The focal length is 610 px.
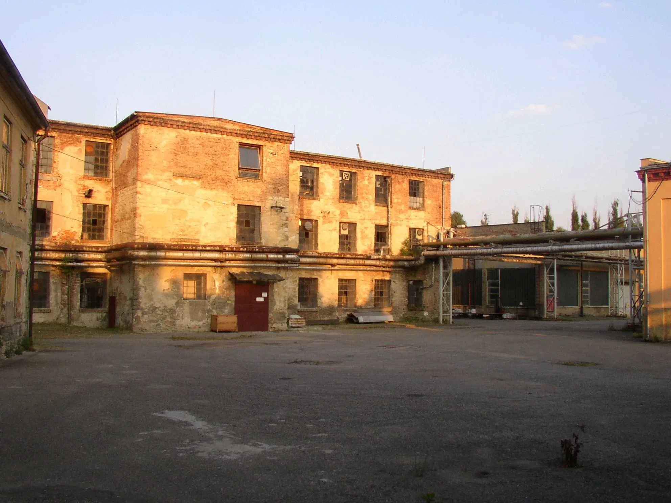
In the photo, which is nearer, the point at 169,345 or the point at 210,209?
the point at 169,345

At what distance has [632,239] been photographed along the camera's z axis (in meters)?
24.5

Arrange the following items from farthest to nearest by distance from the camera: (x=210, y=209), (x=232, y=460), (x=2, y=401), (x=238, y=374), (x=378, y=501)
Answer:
(x=210, y=209), (x=238, y=374), (x=2, y=401), (x=232, y=460), (x=378, y=501)

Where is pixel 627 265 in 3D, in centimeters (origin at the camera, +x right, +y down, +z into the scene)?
(2193, 106, 4600)

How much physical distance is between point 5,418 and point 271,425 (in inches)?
137

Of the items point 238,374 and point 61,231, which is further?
point 61,231

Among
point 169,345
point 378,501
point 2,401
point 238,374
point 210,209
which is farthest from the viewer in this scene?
point 210,209

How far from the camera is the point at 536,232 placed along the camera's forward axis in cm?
4091

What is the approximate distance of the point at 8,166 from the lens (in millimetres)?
15484

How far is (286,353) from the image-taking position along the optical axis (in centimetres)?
1791

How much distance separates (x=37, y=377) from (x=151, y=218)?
14.3 m

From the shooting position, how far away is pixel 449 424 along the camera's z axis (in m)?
8.06

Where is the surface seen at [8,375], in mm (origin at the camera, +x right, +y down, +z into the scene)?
(-6347, 2404, 11867)

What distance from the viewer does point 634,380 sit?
12555 mm

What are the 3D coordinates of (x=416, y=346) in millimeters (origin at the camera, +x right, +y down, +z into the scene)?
(2696, 3168, 20359)

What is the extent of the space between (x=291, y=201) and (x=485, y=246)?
990 centimetres

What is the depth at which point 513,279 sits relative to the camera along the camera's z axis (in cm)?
4294

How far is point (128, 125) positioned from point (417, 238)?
16586mm

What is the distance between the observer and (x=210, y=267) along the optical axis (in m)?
26.1

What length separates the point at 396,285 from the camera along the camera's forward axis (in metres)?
33.7

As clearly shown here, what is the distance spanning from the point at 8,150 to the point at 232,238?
40.5 ft

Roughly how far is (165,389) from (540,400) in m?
6.38
